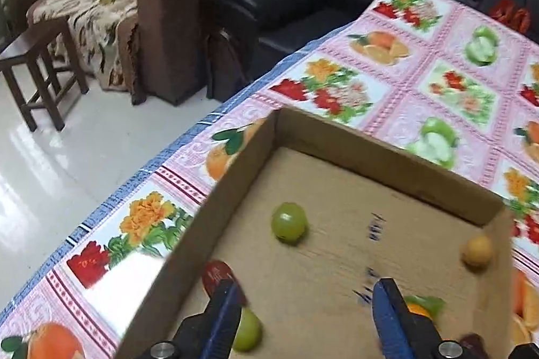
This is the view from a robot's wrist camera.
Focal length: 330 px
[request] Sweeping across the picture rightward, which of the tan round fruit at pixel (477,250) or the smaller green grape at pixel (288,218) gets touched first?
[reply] the smaller green grape
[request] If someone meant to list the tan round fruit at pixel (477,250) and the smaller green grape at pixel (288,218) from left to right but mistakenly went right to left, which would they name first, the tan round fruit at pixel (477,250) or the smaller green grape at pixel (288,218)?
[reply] the tan round fruit
